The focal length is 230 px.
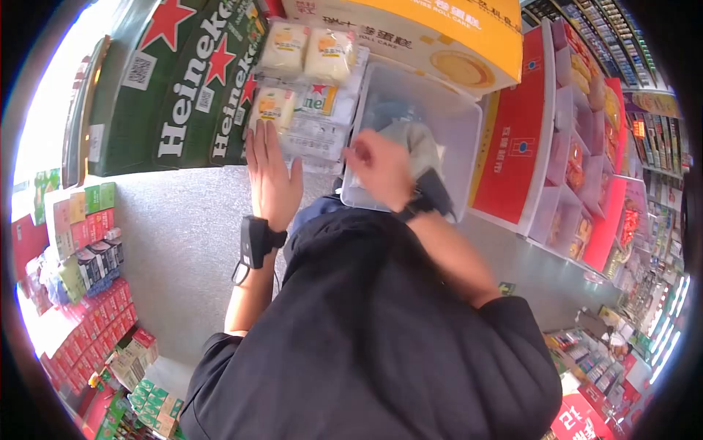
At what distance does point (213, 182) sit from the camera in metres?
1.381

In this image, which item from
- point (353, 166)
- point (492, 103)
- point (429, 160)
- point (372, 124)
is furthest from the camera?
point (492, 103)

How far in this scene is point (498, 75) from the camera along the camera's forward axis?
27.8cm

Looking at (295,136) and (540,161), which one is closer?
(295,136)

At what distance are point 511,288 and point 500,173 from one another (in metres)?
1.478

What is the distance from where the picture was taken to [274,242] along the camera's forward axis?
0.307m

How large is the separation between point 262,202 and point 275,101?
0.172m

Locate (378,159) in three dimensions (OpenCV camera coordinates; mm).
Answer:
(33, -94, 323)

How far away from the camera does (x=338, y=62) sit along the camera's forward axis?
28.1cm

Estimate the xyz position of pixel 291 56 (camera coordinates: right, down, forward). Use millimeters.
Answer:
(-102, -264, 273)

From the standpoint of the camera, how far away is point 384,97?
0.532 metres

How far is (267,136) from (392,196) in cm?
21.3

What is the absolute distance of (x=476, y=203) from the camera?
1.323 m

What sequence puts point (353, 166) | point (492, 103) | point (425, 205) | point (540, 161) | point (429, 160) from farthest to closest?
1. point (492, 103)
2. point (540, 161)
3. point (429, 160)
4. point (353, 166)
5. point (425, 205)

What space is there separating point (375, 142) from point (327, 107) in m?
0.124

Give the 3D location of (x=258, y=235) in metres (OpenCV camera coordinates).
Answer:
(-0.125, 0.015, 0.269)

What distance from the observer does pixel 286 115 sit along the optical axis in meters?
0.336

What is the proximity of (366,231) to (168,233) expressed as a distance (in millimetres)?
1904

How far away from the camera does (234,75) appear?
236mm

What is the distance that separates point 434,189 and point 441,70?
0.262m

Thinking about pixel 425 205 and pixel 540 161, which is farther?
pixel 540 161

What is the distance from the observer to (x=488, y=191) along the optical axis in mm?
1257

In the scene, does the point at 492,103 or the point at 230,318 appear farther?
the point at 492,103
